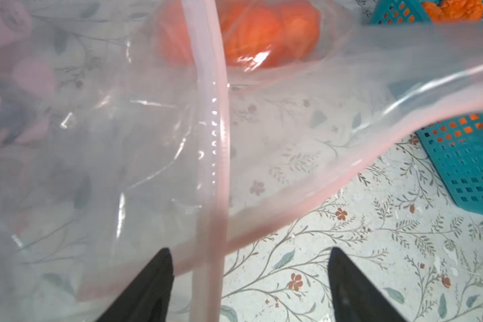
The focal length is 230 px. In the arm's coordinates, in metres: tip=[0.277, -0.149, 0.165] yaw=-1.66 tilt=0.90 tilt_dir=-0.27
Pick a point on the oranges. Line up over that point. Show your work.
Oranges: pixel (261, 31)
Going straight down, the gripper lands at: (215, 245)
Offset right in the picture ~ 0.019 m
Offset up in the picture ~ 0.152 m
Picture right, in the arm's axes = (cos(yaw), sin(yaw)) = (cos(-1.66), sin(-1.66)) = (-0.089, -0.996)
Picture up, in the arm's axes = (-sin(yaw), cos(yaw)) = (0.996, -0.089)
Move = offset right * picture right + offset up * picture up = 0.019 * (-0.089, -0.996) + 0.152 * (0.996, -0.089) = (0.150, -0.032) m
Target = tip + move = (0.277, -0.149) + (0.150, -0.032) = (0.427, -0.181) m
Distance to move = sqrt(0.150**2 + (-0.032)**2) = 0.153 m
Already lined up (within 0.02 m)? 0.153 >= 0.02, so no
